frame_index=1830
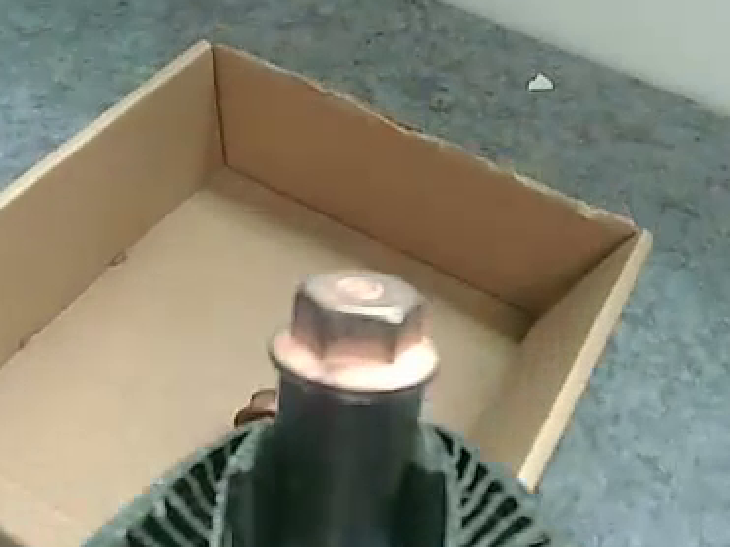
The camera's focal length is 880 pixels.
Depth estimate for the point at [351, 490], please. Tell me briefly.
It's 4.3 inches away.
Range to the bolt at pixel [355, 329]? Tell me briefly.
The camera is 4.0 inches from the bolt at pixel [355, 329].
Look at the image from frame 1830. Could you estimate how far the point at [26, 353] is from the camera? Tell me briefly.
I'd say 10.3 inches.
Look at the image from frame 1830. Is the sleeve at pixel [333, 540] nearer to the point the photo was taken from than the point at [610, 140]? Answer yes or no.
yes
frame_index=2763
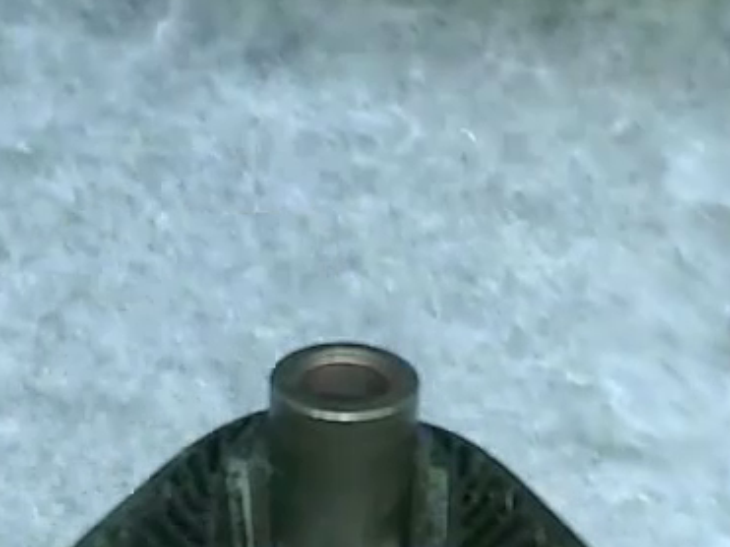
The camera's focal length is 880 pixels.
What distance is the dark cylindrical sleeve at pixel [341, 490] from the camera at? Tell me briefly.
4.3 inches from the camera.
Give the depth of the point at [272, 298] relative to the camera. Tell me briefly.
Maybe 6.9 inches.
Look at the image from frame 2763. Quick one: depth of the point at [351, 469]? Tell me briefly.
4.2 inches.
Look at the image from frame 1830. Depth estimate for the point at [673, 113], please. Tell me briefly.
I'd estimate 14.5 inches.
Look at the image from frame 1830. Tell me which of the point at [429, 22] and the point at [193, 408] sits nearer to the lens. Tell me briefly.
Should be the point at [193, 408].
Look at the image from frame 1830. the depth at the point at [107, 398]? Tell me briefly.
It's about 10.0 inches away.
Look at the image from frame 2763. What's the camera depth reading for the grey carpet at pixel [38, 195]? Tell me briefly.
Looks like 6.6 inches.
